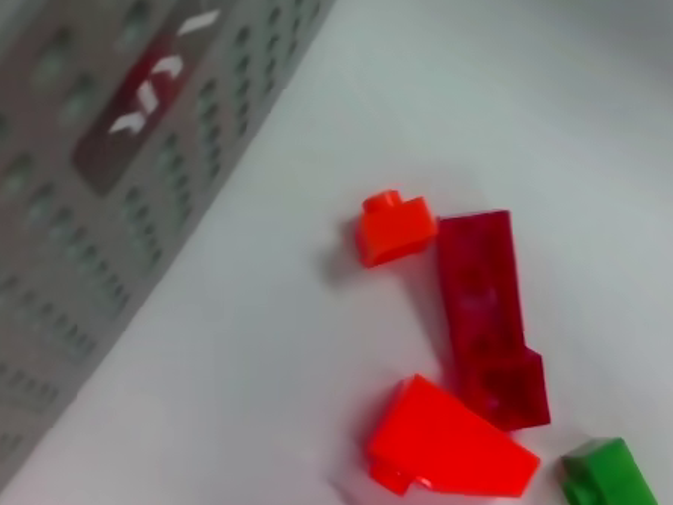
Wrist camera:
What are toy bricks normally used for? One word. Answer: Building
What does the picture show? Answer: Red, dark red and green toy blocks lie on a pale surface beside a grey perforated object with a dark label.
From this vantage point, how far off is the red block at <443, 439>? Answer: Around 195mm
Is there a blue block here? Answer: No, there is no blue block in view.
What's the distance from my viewpoint to point <27, 457>? Answer: Around 193mm
What distance separates point <383, 12> from the camera? Answer: Around 226mm
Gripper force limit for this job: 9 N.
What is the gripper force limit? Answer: The gripper force limit is 9 N.
